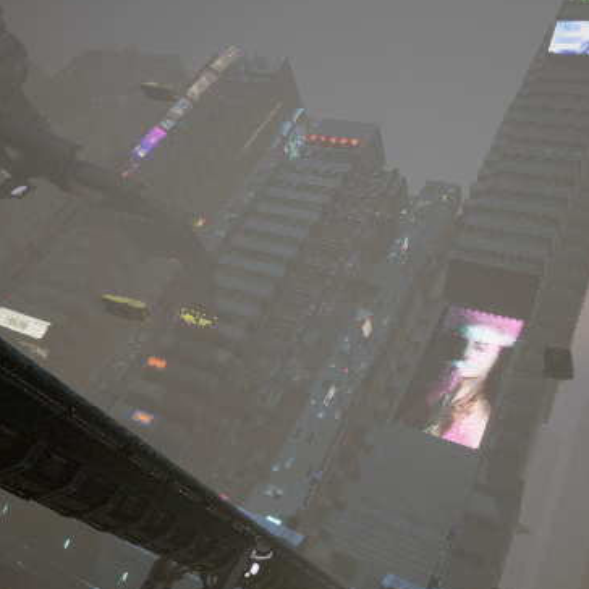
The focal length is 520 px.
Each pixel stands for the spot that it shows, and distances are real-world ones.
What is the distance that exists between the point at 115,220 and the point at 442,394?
152 feet

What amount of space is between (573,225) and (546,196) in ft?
24.8

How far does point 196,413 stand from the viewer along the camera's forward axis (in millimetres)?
52497

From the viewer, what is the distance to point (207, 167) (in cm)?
8576

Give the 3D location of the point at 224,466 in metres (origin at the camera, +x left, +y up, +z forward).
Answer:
(6.43, -16.26, 48.27)

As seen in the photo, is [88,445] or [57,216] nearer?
[88,445]

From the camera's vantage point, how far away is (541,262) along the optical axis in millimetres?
48639

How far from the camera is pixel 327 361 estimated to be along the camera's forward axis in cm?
5427

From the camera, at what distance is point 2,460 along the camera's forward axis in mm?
10460

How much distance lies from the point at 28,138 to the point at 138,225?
2033 centimetres

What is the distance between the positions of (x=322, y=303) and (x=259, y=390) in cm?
1254

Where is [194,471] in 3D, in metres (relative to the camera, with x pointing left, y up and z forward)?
(9.57, -17.56, 51.01)

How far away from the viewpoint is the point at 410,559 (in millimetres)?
37768

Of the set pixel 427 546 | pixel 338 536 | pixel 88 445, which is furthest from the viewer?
pixel 338 536

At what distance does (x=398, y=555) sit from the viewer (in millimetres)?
38232

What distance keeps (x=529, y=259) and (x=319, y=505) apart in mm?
31373

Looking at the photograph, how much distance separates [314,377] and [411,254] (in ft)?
61.4

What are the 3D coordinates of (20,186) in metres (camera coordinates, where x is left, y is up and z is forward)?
(20.54, 7.79, 45.14)

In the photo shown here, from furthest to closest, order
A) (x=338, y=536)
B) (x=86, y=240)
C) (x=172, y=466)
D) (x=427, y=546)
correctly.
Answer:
(x=86, y=240) > (x=338, y=536) > (x=427, y=546) > (x=172, y=466)

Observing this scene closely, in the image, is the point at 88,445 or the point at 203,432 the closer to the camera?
the point at 88,445

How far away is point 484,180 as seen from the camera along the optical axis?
67.9 meters

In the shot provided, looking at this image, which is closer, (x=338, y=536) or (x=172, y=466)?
(x=172, y=466)

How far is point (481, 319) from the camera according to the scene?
68.6 metres
